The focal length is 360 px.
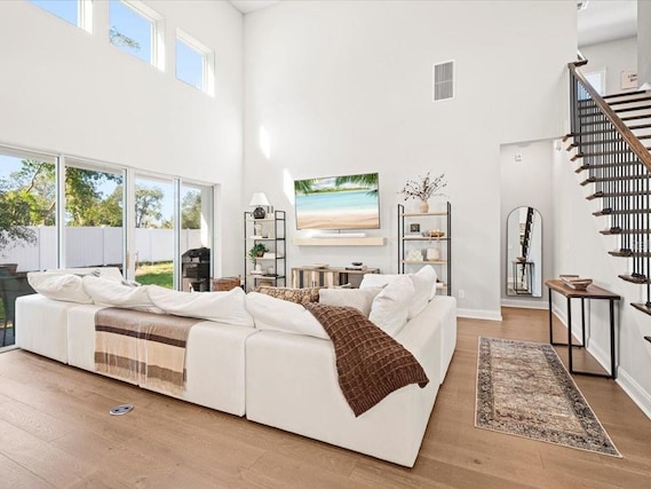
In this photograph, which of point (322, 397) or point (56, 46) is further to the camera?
point (56, 46)

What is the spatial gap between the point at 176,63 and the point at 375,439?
6.45 m

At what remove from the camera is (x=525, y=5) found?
5160 mm

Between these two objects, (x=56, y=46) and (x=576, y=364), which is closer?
(x=576, y=364)

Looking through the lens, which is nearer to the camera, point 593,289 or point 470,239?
point 593,289

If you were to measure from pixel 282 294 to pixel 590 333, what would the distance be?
3.42 meters

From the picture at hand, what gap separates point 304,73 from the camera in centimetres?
681

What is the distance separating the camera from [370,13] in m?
6.20

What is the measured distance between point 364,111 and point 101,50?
3983mm

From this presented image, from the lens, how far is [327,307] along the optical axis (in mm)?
2124

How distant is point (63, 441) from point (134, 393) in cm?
65

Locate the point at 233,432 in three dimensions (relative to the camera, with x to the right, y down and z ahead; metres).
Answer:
(-0.56, 1.14, 2.17)

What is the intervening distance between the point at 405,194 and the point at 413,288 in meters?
3.65

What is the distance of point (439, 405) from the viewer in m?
2.55

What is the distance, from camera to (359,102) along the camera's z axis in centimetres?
630

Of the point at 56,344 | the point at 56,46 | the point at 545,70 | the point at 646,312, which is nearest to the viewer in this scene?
the point at 646,312

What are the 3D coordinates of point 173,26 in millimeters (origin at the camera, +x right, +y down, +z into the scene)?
(-2496, -3562, 5829)

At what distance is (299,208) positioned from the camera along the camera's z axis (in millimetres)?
6700

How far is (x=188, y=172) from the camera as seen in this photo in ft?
20.1

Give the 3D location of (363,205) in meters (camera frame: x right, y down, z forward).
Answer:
(0.64, -0.67, 6.14)

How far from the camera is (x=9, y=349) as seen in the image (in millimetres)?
3745

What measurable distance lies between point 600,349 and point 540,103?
11.3 feet

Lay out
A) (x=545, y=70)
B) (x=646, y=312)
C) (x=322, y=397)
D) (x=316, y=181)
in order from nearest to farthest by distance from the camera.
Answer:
1. (x=322, y=397)
2. (x=646, y=312)
3. (x=545, y=70)
4. (x=316, y=181)
